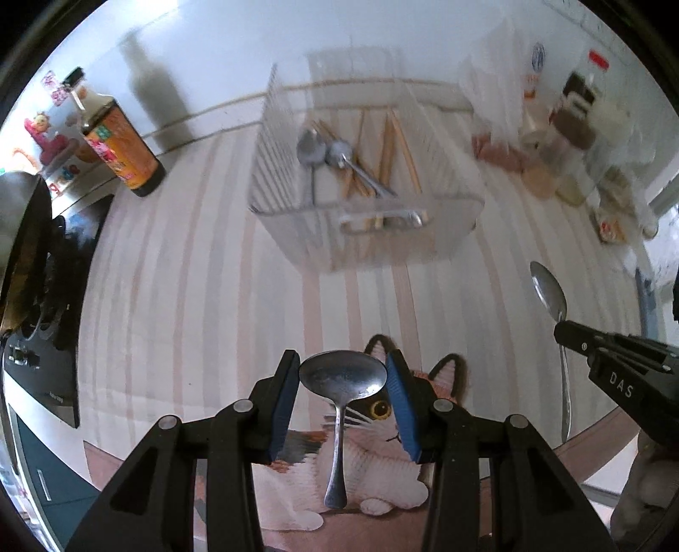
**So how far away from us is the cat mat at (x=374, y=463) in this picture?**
Roughly 18.0 cm from the viewpoint.

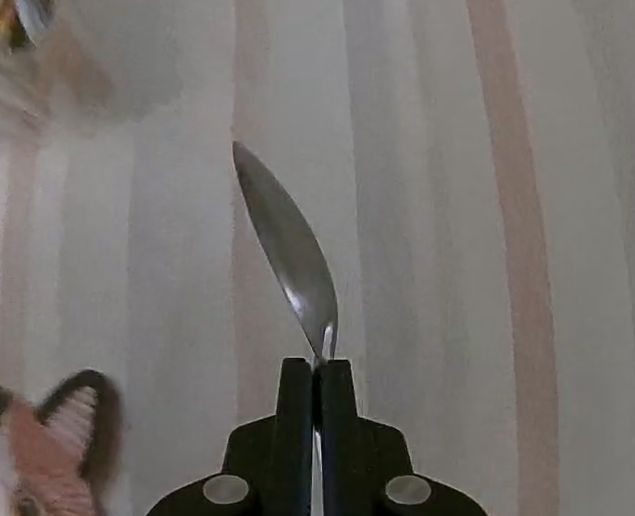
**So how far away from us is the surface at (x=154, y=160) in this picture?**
Roughly 19.0 cm from the viewpoint.

